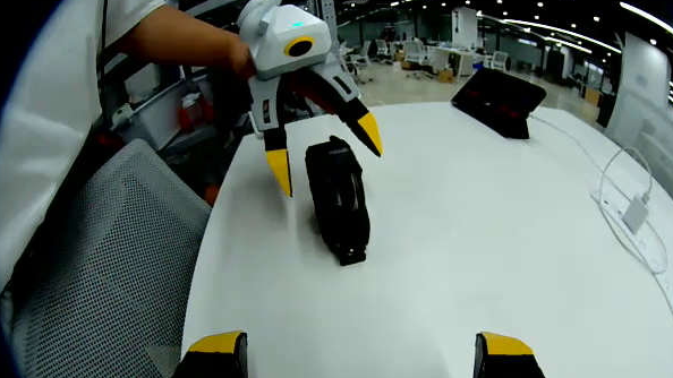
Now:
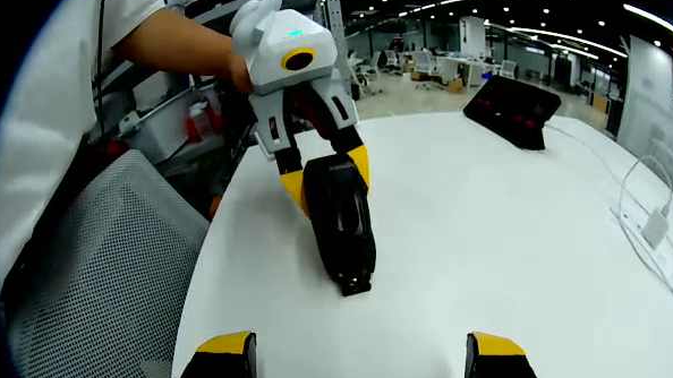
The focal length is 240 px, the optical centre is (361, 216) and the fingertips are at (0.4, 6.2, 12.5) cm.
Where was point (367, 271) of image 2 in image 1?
[363, 243]
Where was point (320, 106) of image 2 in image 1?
[321, 86]
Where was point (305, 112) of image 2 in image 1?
[304, 93]
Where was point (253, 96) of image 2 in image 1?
[252, 81]
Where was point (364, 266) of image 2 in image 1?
[360, 239]
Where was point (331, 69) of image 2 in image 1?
[326, 55]
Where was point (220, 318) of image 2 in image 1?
[223, 300]
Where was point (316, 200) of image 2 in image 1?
[317, 179]
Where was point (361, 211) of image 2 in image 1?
[357, 189]
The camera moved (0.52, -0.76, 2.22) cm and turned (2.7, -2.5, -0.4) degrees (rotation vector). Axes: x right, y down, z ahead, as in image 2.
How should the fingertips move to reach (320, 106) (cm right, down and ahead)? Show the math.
Match in image 1: (321, 86)
Lens distortion: too large to triangulate
Estimated depth ≈ 21.2 cm
Right of the camera ≈ -4.0 cm
Down from the camera ≈ -10.5 cm
From the fingertips = (right, down, depth) − fingertips = (-4.0, -10.5, 21.2) − (0.4, 6.2, 12.5) = (-4.4, -16.7, 8.7) cm
Between the fingers? no
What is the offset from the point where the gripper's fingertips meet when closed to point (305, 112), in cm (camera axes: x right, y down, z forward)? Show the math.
Match in image 1: (304, 93)
Lens distortion: too large to triangulate
Estimated depth ≈ 22.8 cm
Right of the camera ≈ -5.8 cm
Down from the camera ≈ -10.8 cm
From the fingertips = (right, down, depth) − fingertips = (-5.8, -10.8, 22.8) − (0.4, 6.2, 12.5) = (-6.2, -17.0, 10.3) cm
Between the fingers? no
